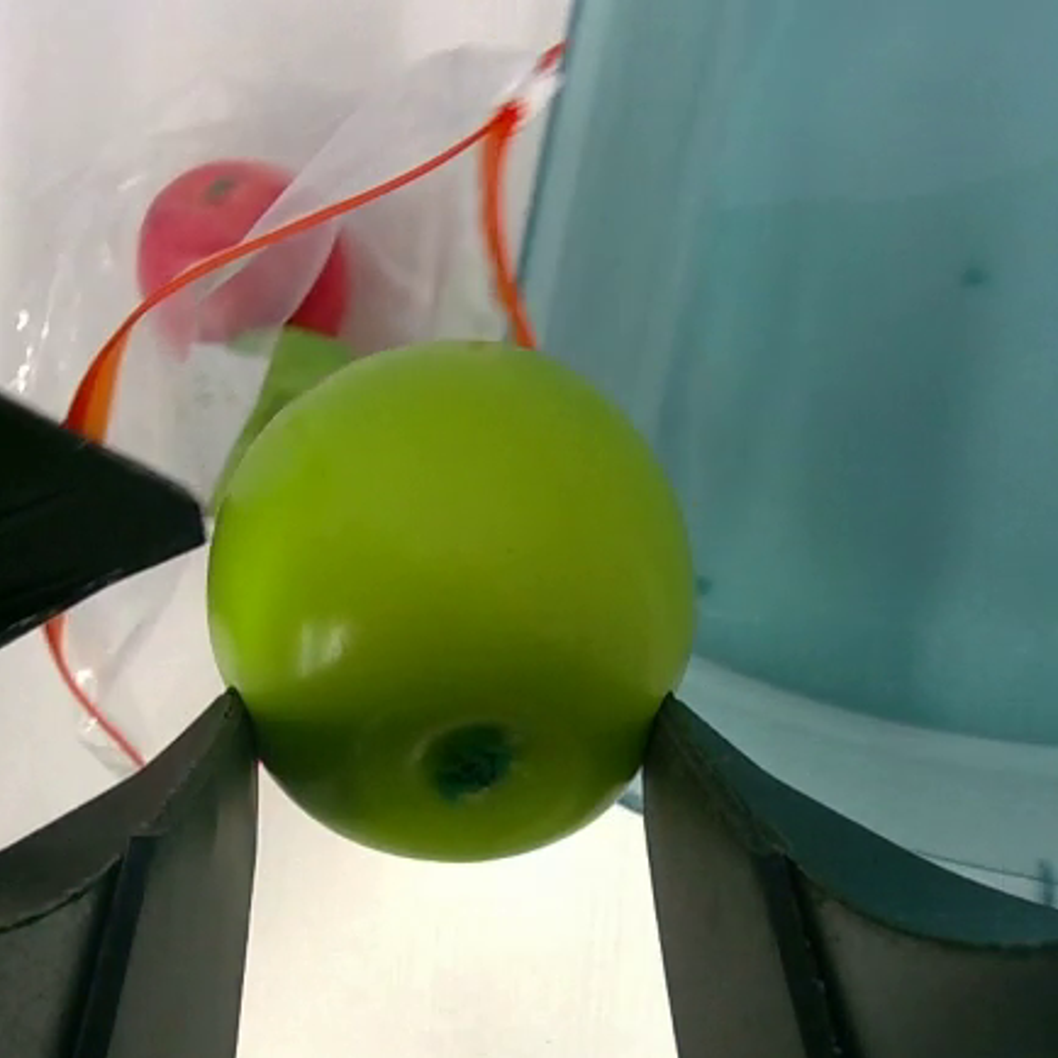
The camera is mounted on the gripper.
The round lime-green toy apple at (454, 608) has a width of 6.8 cm.
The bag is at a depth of 39.2 cm.
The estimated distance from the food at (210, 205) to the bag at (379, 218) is 8.2 cm.
